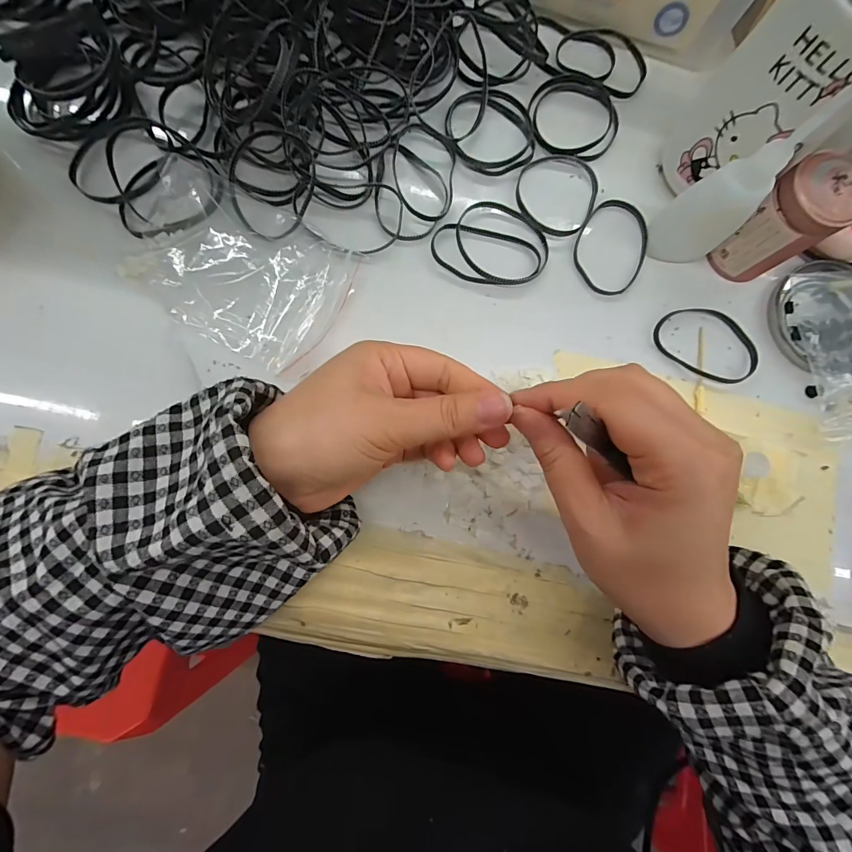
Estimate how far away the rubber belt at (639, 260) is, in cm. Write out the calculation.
Edge pixels: (610, 199), (610, 297)
Real size ≈ 6.7 cm
Size in the image = 297 - 199 = 98 px
Focal length ≈ 400 px
Distance = focal length · real size / size in the image = 400 · 6.7 / 98 = 27.3 cm
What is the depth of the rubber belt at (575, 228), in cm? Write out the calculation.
Edge pixels: (515, 196), (597, 196)
Real size ≈ 5.7 cm
Size in the image = 597 - 515 = 82 px
Distance = focal length · real size / size in the image = 400 · 5.7 / 82 = 27.8 cm
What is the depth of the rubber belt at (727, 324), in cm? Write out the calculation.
Edge pixels: (663, 316), (754, 372)
Real size ≈ 7.2 cm
Size in the image = √((754 - 663)² + (372 - 316)²) = 107 px
Distance = focal length · real size / size in the image = 400 · 7.2 / 107 = 26.9 cm
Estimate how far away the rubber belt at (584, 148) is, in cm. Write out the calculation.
Edge pixels: (530, 118), (618, 118)
Real size ≈ 6.2 cm
Size in the image = 618 - 530 = 88 px
Distance = focal length · real size / size in the image = 400 · 6.2 / 88 = 28.2 cm
